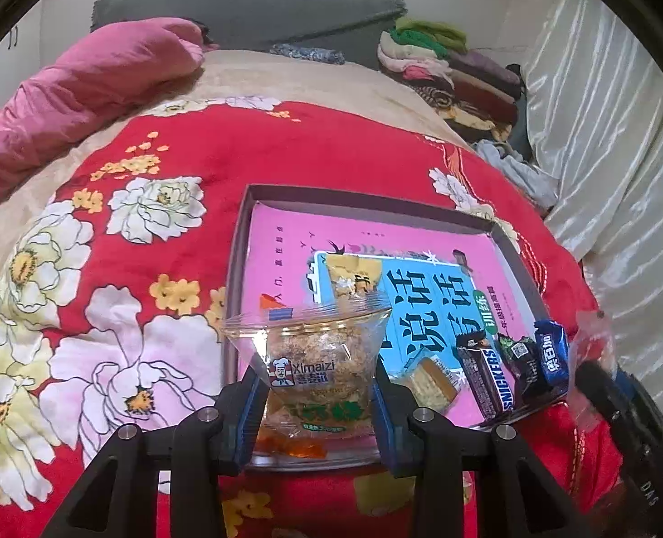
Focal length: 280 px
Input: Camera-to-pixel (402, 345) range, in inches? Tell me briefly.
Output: It's 8.0 inches away.
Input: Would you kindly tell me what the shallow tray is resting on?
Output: A red floral blanket
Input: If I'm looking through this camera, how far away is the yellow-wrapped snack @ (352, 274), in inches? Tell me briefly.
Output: The camera is 6.9 inches from the yellow-wrapped snack @ (352, 274).
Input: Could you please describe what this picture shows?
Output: A black robotic gripper holds a clear snack packet over a shallow tray of wrapped snacks on a bed with bright floral bedding, with a pillow and a pile of folded clothes behind.
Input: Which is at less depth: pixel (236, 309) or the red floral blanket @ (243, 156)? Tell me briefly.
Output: The nearer one is pixel (236, 309).
